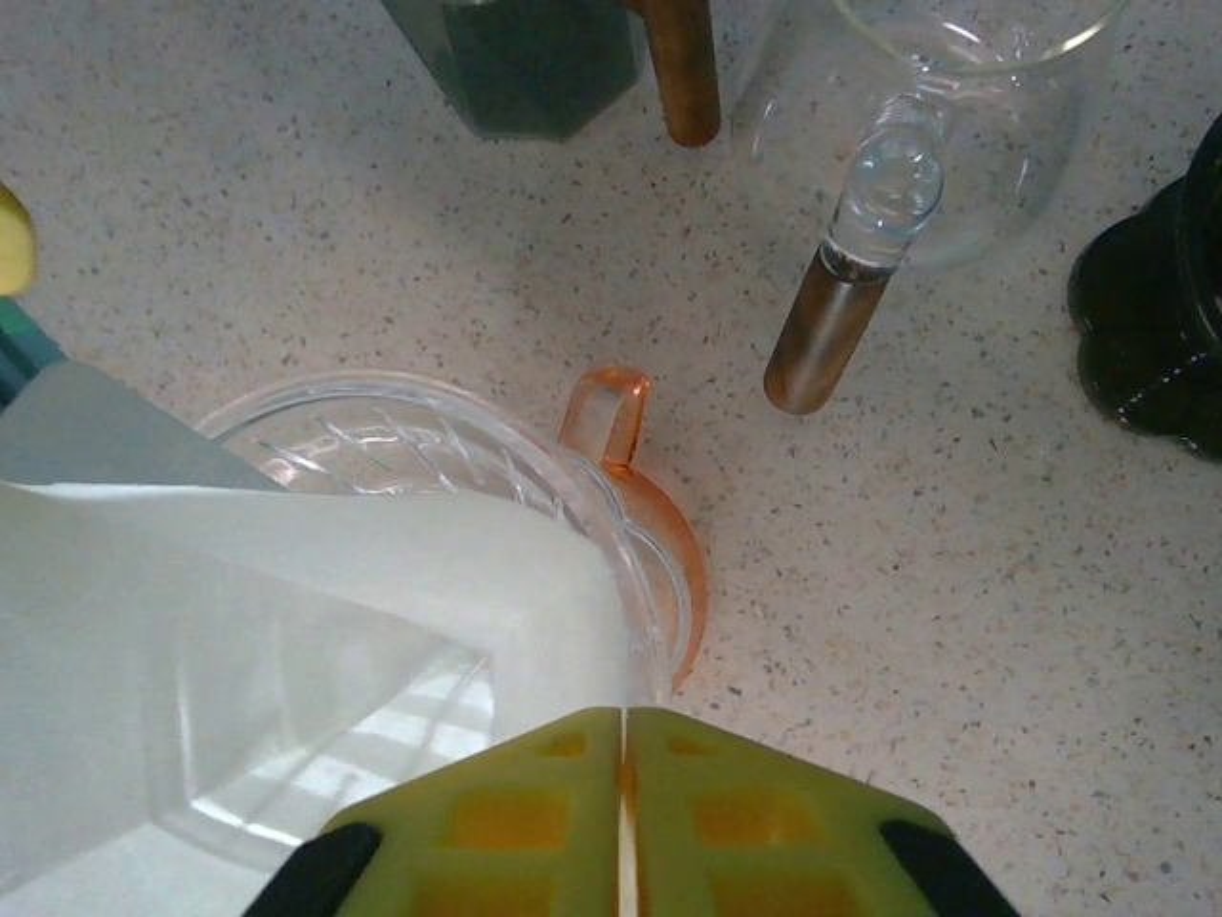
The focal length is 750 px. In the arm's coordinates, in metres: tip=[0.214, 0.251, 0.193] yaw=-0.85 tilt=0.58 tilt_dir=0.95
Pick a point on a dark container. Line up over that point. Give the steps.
Dark container: pixel (516, 48)
Where the gripper would land: (699, 610)
Offset right in the image: about -0.051 m
Offset up in the image: about 0.184 m
Image right, in the arm's axes = (cos(yaw), sin(yaw)) = (cos(-0.85), sin(-0.85)) = (0.660, -0.751)
Image up, in the arm's axes = (-sin(yaw), cos(yaw)) = (0.751, 0.660)
Move = offset right * image right + offset up * image up = -0.051 * (0.660, -0.751) + 0.184 * (0.751, 0.660) = (0.105, 0.160) m
New position = tip + move = (0.214, 0.251) + (0.105, 0.160) = (0.319, 0.411) m
Length of the move = sqrt(0.105^2 + 0.160^2) = 0.191 m
Already lined up (within 0.02 m)? 0.191 >= 0.02, so no
